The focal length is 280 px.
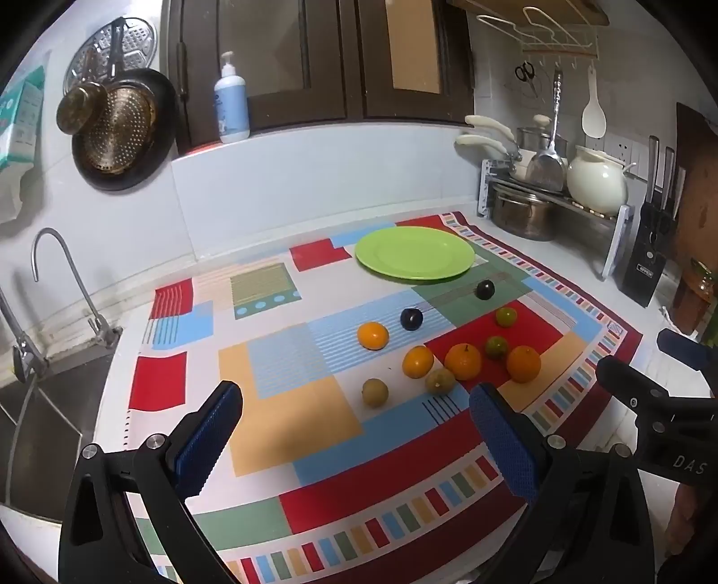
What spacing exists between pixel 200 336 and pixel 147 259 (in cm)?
23.6

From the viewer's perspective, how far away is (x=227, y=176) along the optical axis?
1.378 feet

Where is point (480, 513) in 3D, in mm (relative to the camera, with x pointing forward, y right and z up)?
(155, 99, -165)

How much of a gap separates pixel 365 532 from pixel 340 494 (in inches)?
1.55

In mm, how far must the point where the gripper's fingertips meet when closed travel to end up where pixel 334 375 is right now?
167

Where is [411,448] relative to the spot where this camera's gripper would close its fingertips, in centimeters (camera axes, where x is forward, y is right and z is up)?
(8.5, 4.9, -9.1)

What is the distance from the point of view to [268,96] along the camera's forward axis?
41.7 centimetres

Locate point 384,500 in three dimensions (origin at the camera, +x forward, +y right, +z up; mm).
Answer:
(178, 23, -155)

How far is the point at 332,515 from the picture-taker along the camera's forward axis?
169 mm

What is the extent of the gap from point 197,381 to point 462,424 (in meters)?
0.299

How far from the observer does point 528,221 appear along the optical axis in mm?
541

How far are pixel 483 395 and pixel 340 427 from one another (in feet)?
0.584

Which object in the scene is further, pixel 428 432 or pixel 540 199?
pixel 540 199

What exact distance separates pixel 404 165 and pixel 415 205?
0.100 m

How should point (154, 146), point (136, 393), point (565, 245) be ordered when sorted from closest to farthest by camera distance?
point (136, 393) < point (154, 146) < point (565, 245)

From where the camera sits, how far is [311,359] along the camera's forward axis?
12.28 inches

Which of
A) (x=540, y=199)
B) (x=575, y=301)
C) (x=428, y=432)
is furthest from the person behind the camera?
(x=540, y=199)

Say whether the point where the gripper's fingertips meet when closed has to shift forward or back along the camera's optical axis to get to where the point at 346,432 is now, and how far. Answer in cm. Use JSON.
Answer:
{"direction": "forward", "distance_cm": 10.2}

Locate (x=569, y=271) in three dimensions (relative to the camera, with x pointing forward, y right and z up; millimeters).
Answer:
(441, 440, 68)

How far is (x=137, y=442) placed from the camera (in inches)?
7.95

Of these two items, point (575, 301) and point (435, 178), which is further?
point (435, 178)

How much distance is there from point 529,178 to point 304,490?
0.703 meters

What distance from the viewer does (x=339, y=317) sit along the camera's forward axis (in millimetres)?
371

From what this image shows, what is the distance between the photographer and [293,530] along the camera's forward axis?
157mm

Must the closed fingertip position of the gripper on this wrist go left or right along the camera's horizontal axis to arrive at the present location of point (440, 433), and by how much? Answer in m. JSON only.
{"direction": "right", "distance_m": 0.077}

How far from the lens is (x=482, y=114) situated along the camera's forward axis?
0.580m

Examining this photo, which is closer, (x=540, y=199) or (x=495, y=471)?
(x=495, y=471)
